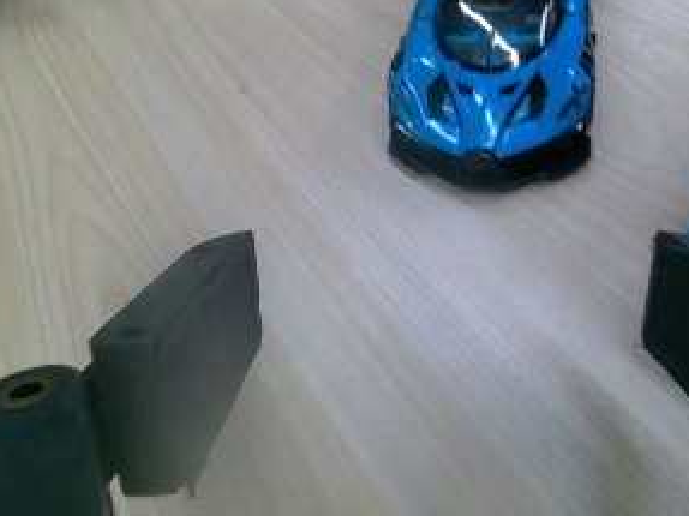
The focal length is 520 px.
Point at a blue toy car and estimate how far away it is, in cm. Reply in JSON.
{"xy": [490, 82], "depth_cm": 16.6}
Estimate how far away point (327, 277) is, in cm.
16.0
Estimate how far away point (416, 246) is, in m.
0.161
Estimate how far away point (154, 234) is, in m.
0.181
